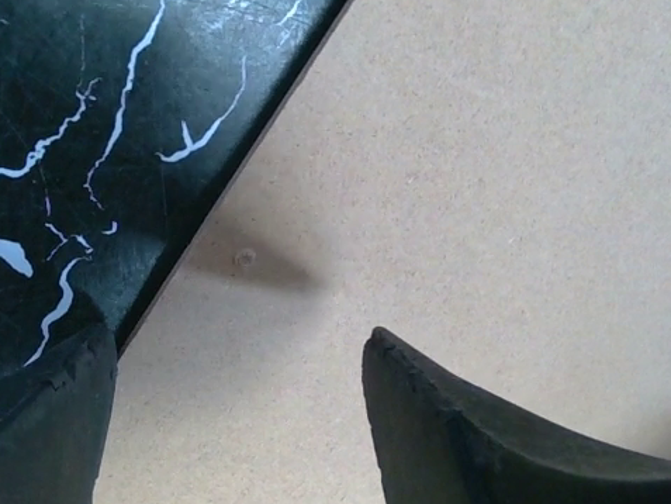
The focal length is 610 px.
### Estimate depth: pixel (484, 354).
Approximately 21.3 cm.

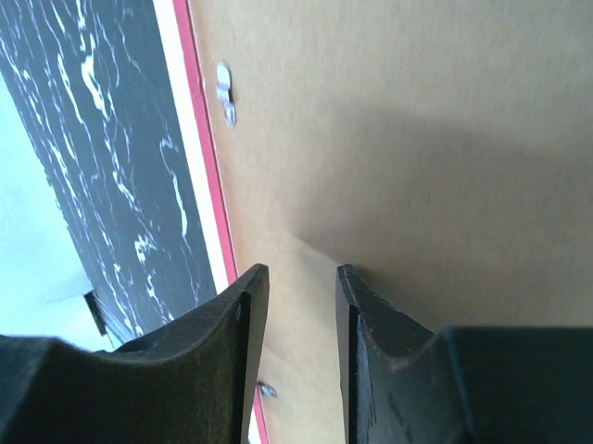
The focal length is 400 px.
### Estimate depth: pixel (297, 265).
Approximately 17.2 cm.

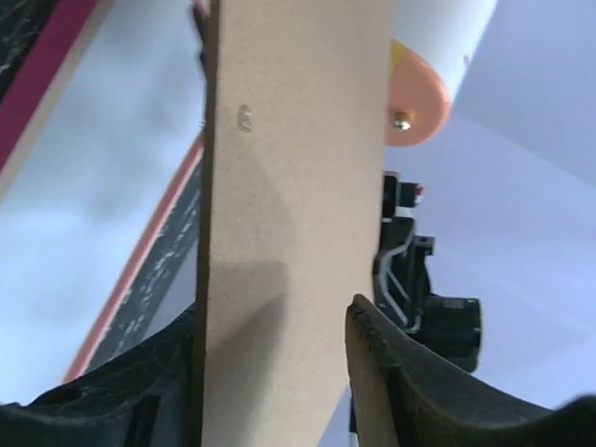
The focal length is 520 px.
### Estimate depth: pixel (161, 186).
Approximately 58.8 cm.

